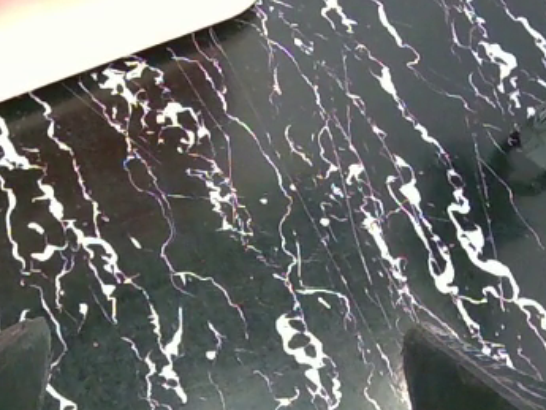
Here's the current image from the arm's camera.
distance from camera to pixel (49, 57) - 46 centimetres
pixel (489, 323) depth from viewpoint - 47 centimetres
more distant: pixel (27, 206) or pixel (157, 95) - Pixel (157, 95)
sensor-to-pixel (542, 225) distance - 52 centimetres
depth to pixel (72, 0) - 48 centimetres
